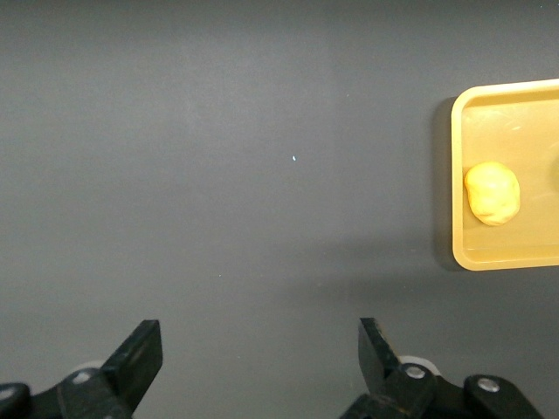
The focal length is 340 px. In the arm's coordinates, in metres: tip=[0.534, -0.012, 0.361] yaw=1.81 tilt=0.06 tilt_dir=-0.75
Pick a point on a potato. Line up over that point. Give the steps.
Potato: at (493, 193)
Spot straight below the gripper: (287, 224)
Gap right in the picture ≈ 0.284 m
Gap up in the picture ≈ 0.047 m
Picture right, in the arm's axes = (cos(yaw), sin(yaw)) = (cos(1.81), sin(1.81)) = (-0.237, 0.972)
Picture up, in the arm's axes = (-sin(yaw), cos(yaw)) = (-0.972, -0.237)
Move = gap right · picture right + gap up · picture up = 0.284 · (-0.237, 0.972) + 0.047 · (-0.972, -0.237) = (-0.113, 0.265) m
New position = tip + move = (0.534, -0.012) + (-0.113, 0.265) = (0.421, 0.253) m
Length of the move = √((-0.113)² + 0.265²) = 0.288 m
Lined up to begin with (within 0.02 m)? 0.288 ≥ 0.02, so no
